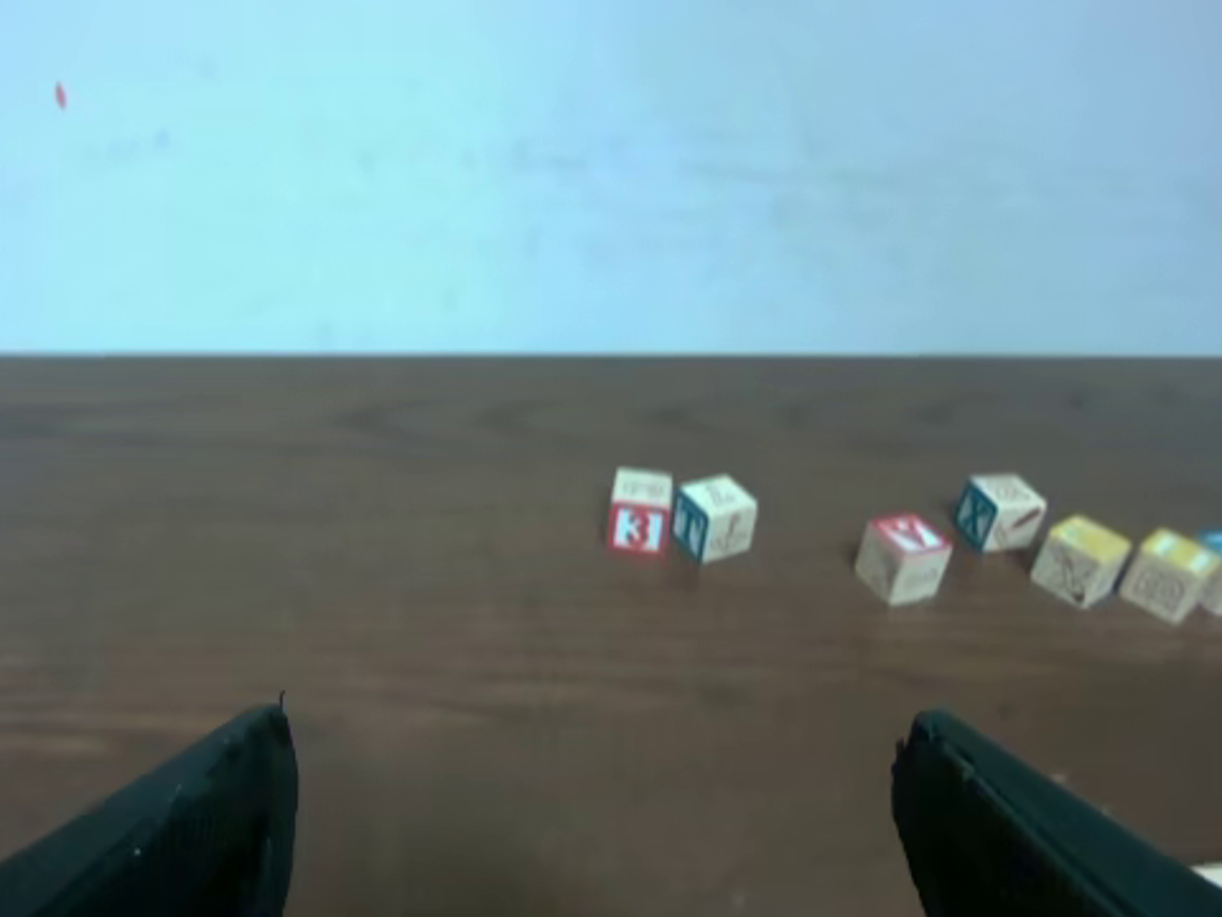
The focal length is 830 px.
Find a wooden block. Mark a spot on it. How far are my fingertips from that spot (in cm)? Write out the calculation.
Where the fingertips would meet: pixel (590, 752), depth ~ 9.5 cm
Wooden block: pixel (1172, 569), depth ~ 39.7 cm
Ahead = object depth - fingertip depth = 39.7 - 9.5 = 30.2 cm
Right of the fingertips ~ 27.9 cm
Down from the fingertips ~ 1.9 cm
Distance = sqrt(ahead**2 + right**2 + down**2) = sqrt(30.2**2 + 27.9**2 + 1.9**2) = 41.2 cm
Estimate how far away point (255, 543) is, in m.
0.40
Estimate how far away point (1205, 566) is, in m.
0.39
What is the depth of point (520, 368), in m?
0.60
